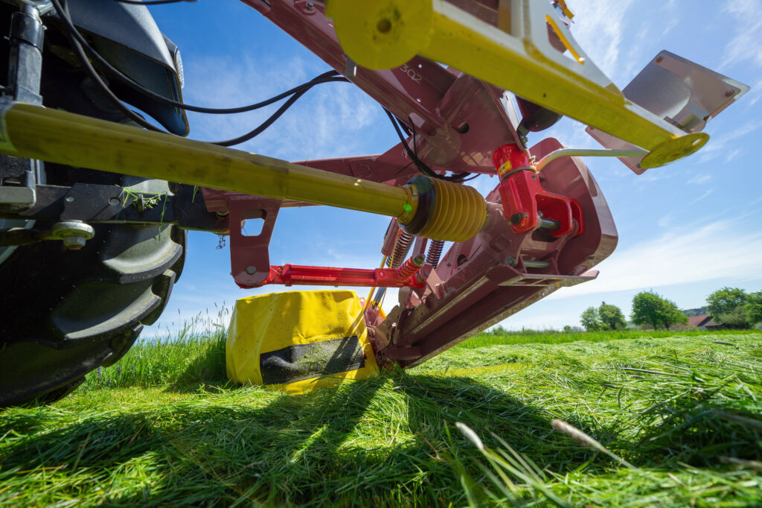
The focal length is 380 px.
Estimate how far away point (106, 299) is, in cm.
113.6
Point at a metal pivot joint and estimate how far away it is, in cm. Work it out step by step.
Position in the image: (533, 197)
Opposite edges: (493, 154), (574, 235)
Apparent size = sqrt((574 - 493)**2 + (235 - 154)**2) = 115 px
Actual size ~ 33.4 cm
Depth = focal length * actual size / apparent size = 380 * 33.4 / 115 = 110.4 cm
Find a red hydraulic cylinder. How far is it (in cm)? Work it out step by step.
Position in the image: (350, 276)
Opposite edges: (264, 281), (423, 282)
Apparent size = sqrt((423 - 264)**2 + (282 - 281)**2) = 159 px
Actual size ~ 72.2 cm
Depth = focal length * actual size / apparent size = 380 * 72.2 / 159 = 172.6 cm
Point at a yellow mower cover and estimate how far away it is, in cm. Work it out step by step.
Position in the image: (298, 340)
Opposite edges: (226, 343), (367, 339)
Apparent size = sqrt((367 - 226)**2 + (343 - 339)**2) = 141 px
Actual size ~ 69.9 cm
Depth = focal length * actual size / apparent size = 380 * 69.9 / 141 = 188.4 cm
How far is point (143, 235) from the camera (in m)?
1.16
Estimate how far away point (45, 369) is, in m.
1.16
